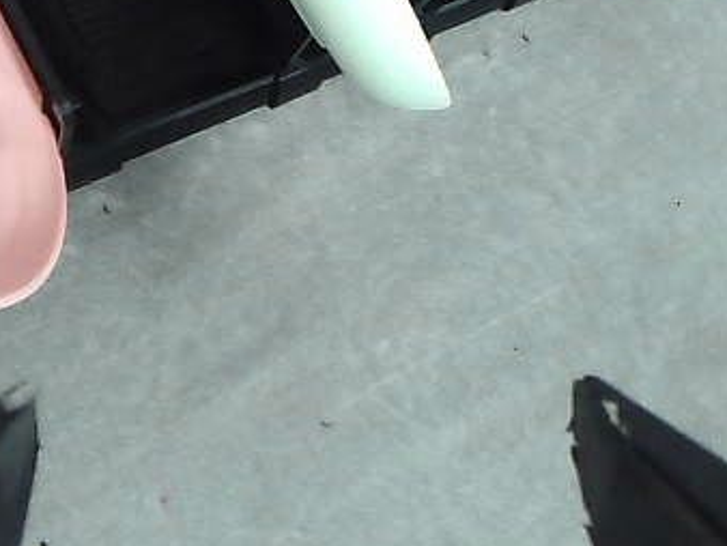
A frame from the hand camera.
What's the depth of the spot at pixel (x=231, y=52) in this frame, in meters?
0.40 m
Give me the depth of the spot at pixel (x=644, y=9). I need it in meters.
0.49 m
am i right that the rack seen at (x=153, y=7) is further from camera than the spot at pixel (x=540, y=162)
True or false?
false
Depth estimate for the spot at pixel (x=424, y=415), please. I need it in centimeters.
41 cm
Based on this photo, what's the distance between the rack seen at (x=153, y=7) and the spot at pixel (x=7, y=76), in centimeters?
8 cm
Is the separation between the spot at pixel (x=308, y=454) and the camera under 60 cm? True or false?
true
